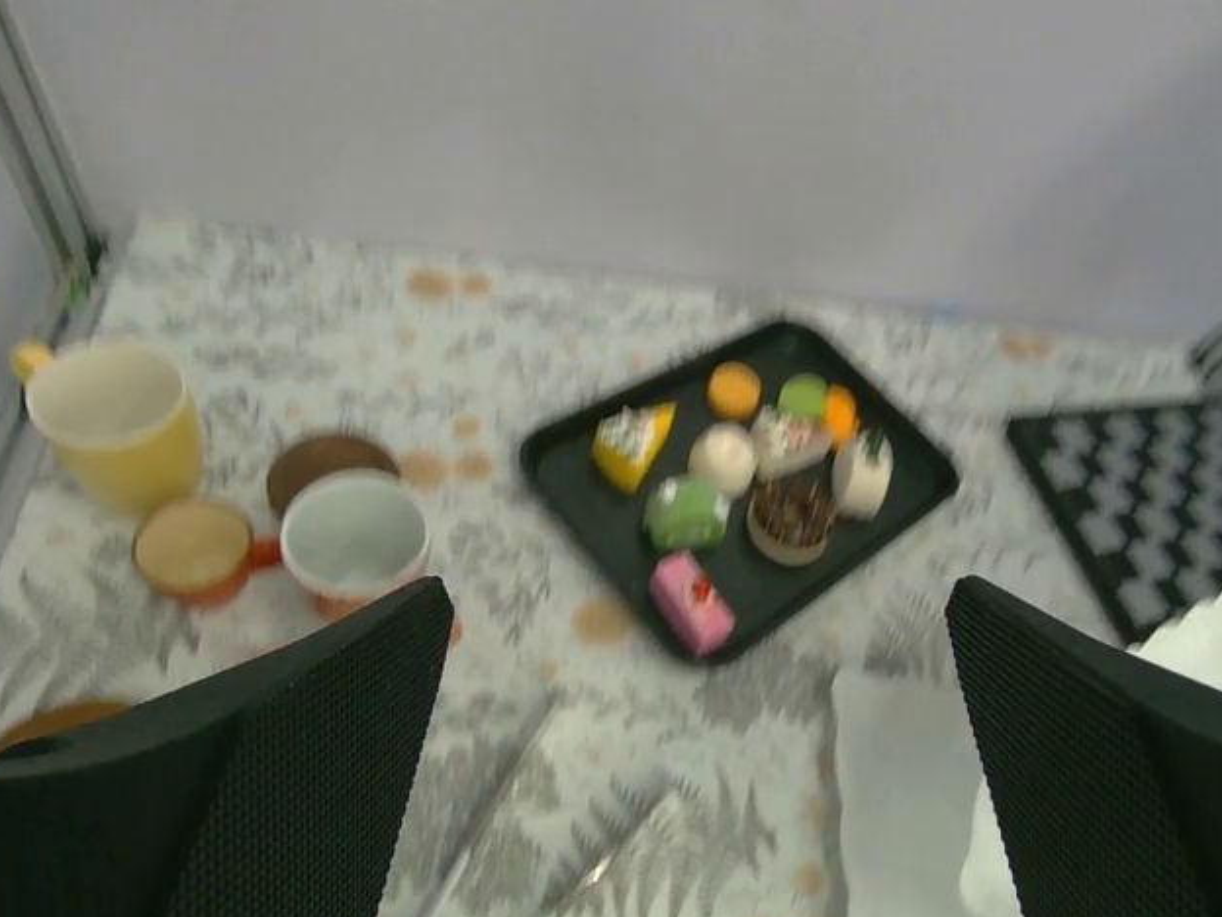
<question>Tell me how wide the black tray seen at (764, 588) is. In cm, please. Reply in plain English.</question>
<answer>23.6cm, roughly.</answer>
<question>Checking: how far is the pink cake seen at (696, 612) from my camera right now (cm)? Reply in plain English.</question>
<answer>Roughly 59.1cm from the viewpoint.</answer>
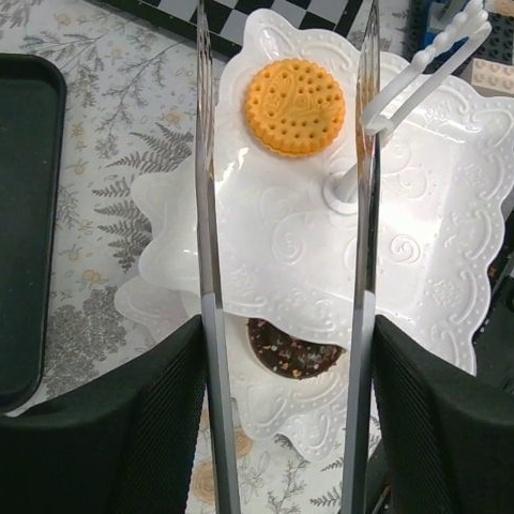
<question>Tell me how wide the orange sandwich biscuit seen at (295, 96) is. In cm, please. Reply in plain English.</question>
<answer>4.8cm, roughly.</answer>
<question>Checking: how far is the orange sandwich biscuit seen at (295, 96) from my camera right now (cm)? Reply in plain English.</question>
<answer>Roughly 21.7cm from the viewpoint.</answer>
